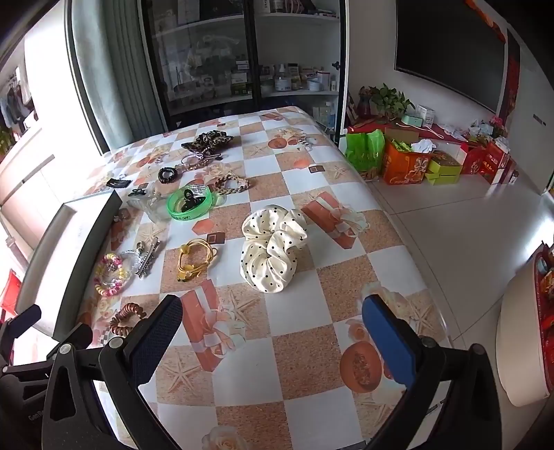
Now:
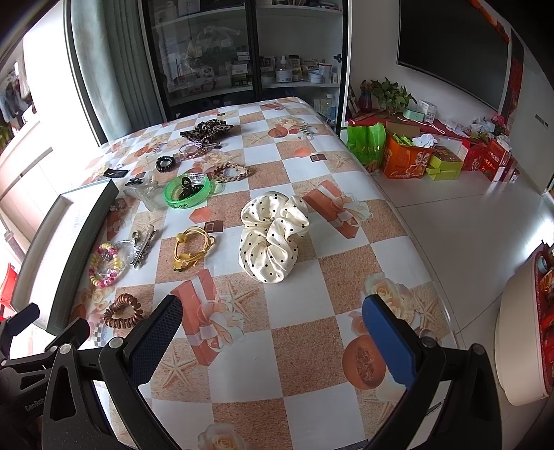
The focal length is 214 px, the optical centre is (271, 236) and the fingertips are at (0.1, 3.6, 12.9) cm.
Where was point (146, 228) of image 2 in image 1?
[150, 239]
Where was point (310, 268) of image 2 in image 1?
[308, 278]
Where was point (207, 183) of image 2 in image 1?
[208, 195]
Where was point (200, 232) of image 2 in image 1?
[203, 244]
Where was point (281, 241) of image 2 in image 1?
[280, 253]
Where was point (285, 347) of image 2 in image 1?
[285, 353]
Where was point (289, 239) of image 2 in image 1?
[288, 251]
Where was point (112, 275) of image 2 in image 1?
[118, 285]
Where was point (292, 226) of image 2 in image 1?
[291, 238]
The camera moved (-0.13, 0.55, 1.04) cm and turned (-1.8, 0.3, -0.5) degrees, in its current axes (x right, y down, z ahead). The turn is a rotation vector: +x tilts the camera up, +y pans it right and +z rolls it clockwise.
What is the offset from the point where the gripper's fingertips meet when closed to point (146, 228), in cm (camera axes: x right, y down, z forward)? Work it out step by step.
In image 1: (150, 239)
Lens distortion: too large to triangulate
Estimated depth: about 27.4 cm
Right of the camera: about -18.3 cm
Down from the camera: about -1.1 cm
From the fingertips = (right, down, depth) - fingertips = (-18.3, -1.1, 27.4) - (0.1, 3.6, 12.9) = (-18.4, -4.7, 14.5) cm
Between the fingers? no
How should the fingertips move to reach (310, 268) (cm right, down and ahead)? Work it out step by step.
In image 1: (308, 278)
Lens distortion: small
Without the rotation = (308, 278) rotated by (1.8, -0.3, 0.5) degrees = (306, 271)
Disparity in x = 306 - 310 = -4 px, too small to triangulate
Estimated depth: about 22.1 cm
Right of the camera = (x - centre x) * depth / focal length = (310 - 271) * 22.1 / 214 = 4.0 cm
Down from the camera = (y - centre y) * depth / focal length = (268 - 236) * 22.1 / 214 = 3.3 cm
From the fingertips = (right, down, depth) - fingertips = (4.0, 3.3, 22.1) - (0.1, 3.6, 12.9) = (3.9, -0.3, 9.2) cm
Between the fingers? no
